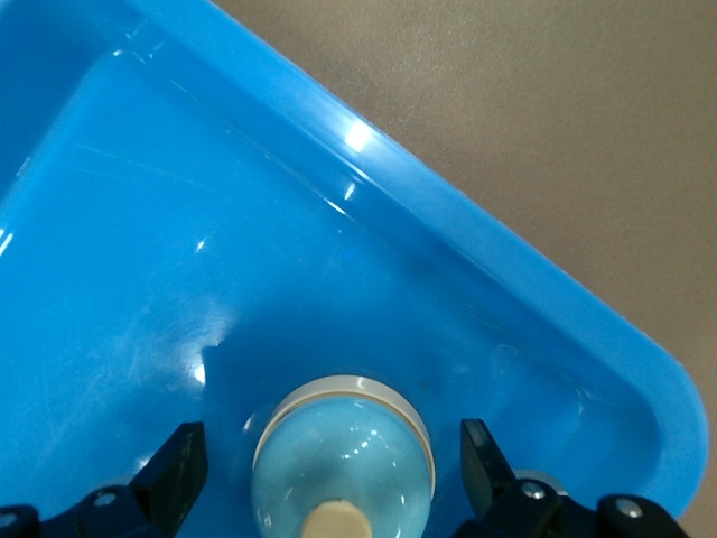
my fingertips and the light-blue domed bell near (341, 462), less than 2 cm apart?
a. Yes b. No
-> b
